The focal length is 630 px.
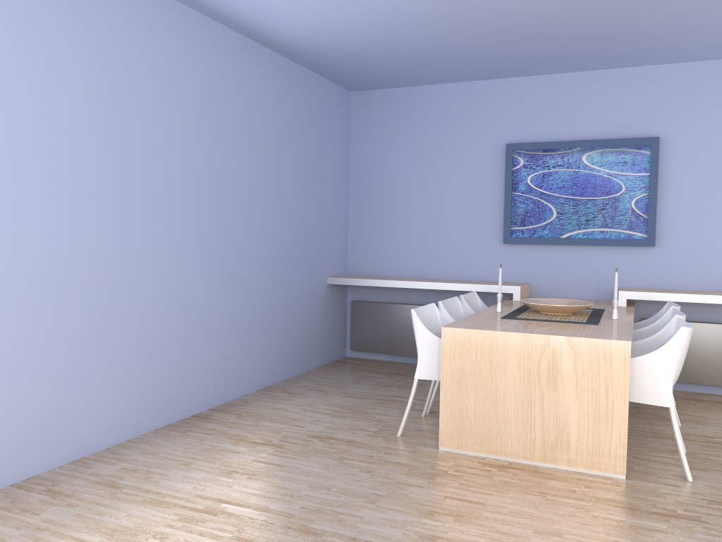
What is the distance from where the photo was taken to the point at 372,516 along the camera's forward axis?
108 inches

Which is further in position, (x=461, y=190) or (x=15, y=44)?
(x=461, y=190)

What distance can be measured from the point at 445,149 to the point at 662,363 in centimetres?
323

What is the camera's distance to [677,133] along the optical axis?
16.9 feet

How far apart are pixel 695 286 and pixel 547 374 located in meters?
2.52

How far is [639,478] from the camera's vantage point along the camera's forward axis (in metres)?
3.25

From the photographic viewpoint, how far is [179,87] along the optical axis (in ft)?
13.1

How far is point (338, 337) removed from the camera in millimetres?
6265

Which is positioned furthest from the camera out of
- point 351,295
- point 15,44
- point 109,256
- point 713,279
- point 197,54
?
point 351,295

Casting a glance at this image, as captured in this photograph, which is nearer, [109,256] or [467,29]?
[109,256]

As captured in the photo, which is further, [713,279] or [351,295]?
[351,295]

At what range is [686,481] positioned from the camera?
10.5 feet

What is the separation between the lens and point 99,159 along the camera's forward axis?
11.3 feet

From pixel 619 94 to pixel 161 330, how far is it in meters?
4.16

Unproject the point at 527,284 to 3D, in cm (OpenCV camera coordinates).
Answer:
(148, 12, 556)

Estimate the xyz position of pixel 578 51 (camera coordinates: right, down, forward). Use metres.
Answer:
(1.69, -1.70, 4.85)

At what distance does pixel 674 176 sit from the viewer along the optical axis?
5164 millimetres

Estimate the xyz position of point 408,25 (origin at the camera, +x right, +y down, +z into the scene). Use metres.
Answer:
(0.33, -1.70, 4.34)

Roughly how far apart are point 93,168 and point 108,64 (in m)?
0.59

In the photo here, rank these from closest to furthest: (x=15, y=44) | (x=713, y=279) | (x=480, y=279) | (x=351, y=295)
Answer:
(x=15, y=44)
(x=713, y=279)
(x=480, y=279)
(x=351, y=295)

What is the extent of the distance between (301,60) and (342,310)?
245cm

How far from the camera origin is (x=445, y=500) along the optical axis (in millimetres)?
2925

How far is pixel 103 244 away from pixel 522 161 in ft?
12.0
